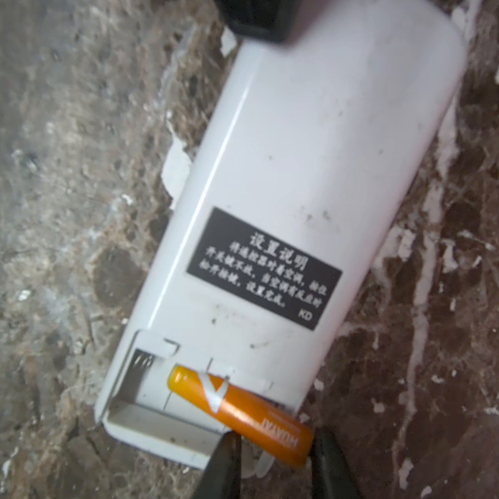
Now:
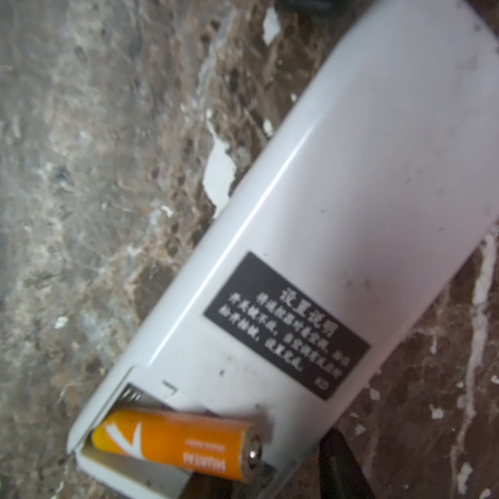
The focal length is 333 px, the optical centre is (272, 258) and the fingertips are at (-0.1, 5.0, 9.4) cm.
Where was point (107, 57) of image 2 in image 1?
[79, 59]
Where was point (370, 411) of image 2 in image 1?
[313, 401]
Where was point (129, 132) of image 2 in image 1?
[95, 126]
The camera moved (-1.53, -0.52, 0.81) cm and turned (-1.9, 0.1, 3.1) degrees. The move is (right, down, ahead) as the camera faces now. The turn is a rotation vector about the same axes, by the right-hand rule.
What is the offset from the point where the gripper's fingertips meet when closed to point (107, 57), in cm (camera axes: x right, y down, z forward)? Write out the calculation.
In image 1: (79, 59)
Lens distortion: small
With the camera's turn undone = (79, 59) rotated by (1.9, -0.1, -3.1) degrees = (63, 55)
Parallax in x = 63 − 107 = -44 px
Pixels from centre = 63 − 272 = -209 px
Depth = (focal length × move right − pixels from centre × move ahead) / parallax = (333 × (-1.53) − (-209) × 0.81) / (-44) = (-509.49 − (-169.29)) / (-44) = -340.2 / (-44) = 7.7 cm
Right of the camera ≈ -3.8 cm
Down from the camera ≈ -4.4 cm
Offset = (right, down, depth) − fingertips = (-3.8, -4.4, 7.7) − (-0.1, 5.0, 9.4) = (-3.7, -9.4, -1.7) cm
Would closing now pinch that exact spot? no
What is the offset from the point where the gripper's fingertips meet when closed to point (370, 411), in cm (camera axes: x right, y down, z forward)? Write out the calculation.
In image 1: (313, 401)
Lens distortion: small
With the camera's turn undone = (313, 401) rotated by (1.9, -0.1, -3.1) degrees = (319, 386)
Parallax in x = 319 − 370 = -51 px
Pixels from centre = 319 − 272 = 47 px
Depth = (focal length × move right − pixels from centre × move ahead) / parallax = (333 × (-1.53) − 47 × 0.81) / (-51) = (-509.49 − 38.07) / (-51) = -547.56 / (-51) = 10.7 cm
Right of the camera ≈ 3.2 cm
Down from the camera ≈ 4.6 cm
Offset = (right, down, depth) − fingertips = (3.2, 4.6, 10.7) − (-0.1, 5.0, 9.4) = (3.3, -0.4, 1.3) cm
Would closing now pinch that exact spot? maybe
